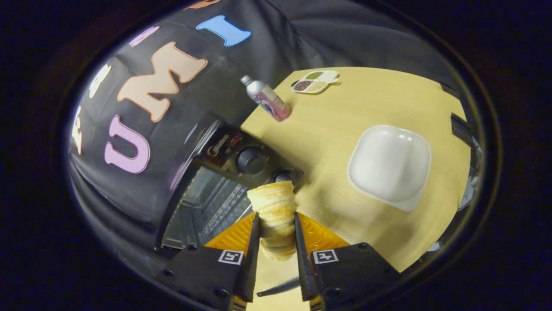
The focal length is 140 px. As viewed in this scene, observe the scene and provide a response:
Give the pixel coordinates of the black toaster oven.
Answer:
(224, 181)

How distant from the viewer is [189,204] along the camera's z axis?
35.8 cm

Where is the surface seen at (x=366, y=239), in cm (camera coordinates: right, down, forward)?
(13.0, 13.5, 14.9)

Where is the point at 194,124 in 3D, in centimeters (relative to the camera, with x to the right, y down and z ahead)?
(-38.7, -19.0, 54.0)

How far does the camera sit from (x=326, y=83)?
37.1 cm

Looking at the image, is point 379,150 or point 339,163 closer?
point 379,150

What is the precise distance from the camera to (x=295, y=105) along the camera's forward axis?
0.435m

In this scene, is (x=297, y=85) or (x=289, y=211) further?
(x=297, y=85)

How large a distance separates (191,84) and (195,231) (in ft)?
2.086

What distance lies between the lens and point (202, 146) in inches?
5.18

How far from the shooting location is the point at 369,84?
0.915ft

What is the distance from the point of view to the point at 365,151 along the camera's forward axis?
21.5 cm

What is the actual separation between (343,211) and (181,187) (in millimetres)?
236

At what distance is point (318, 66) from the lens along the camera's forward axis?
2.270 ft

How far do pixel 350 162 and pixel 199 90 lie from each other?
64.3 cm

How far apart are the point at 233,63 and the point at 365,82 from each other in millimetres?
562

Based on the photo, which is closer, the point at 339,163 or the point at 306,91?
the point at 339,163

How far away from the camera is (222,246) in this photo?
0.073 meters
